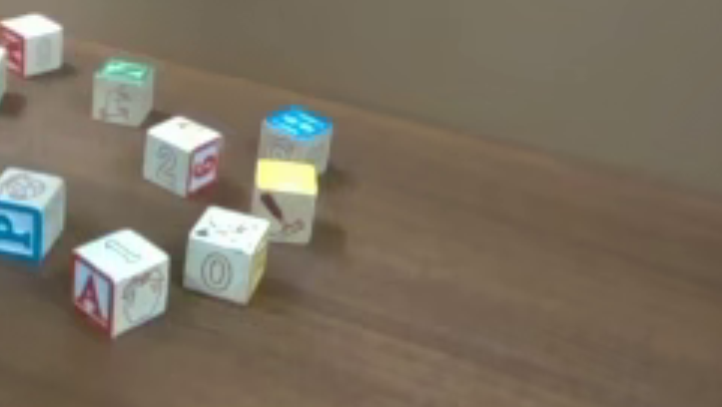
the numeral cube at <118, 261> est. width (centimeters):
4
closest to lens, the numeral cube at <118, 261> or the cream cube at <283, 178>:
numeral cube
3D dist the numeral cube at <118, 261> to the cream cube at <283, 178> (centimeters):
11
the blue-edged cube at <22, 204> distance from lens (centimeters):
43
